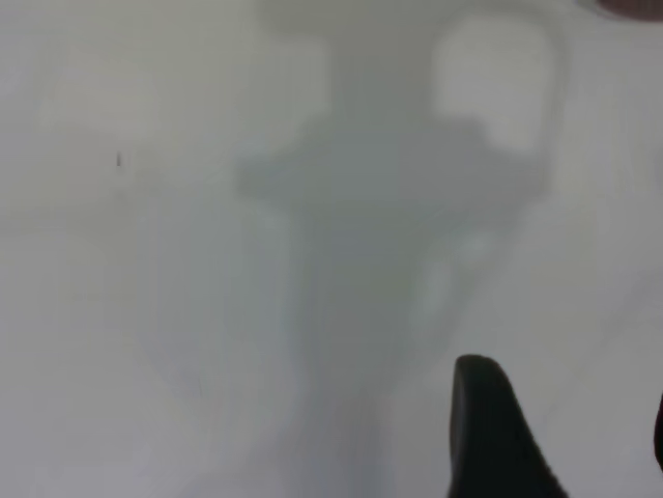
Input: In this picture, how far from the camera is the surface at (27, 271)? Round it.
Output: Approx. 38 cm
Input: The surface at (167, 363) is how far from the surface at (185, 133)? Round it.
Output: Approx. 14 cm
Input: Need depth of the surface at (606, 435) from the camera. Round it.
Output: Approx. 37 cm
